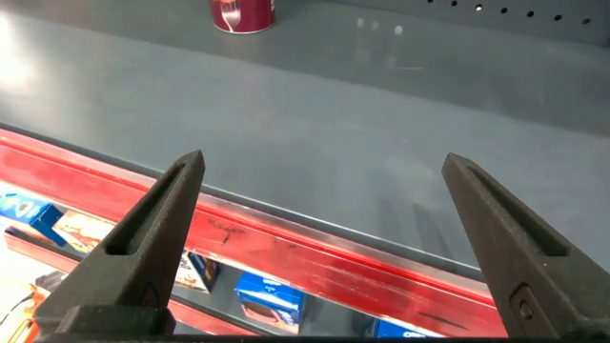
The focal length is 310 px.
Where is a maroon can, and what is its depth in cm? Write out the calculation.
Position in the image: (242, 15)
Endpoints: (213, 16), (274, 16)
Span in pixels = 274 - 213 = 61 px
Actual span ≈ 6.8 cm
Distance from the camera = focal length × actual span / span in pixels = 310 × 6.8 / 61 = 34.6 cm
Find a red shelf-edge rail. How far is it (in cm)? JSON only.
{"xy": [401, 291], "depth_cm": 18.7}
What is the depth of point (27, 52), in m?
0.314
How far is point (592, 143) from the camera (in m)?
0.254
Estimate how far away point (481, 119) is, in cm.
26.9
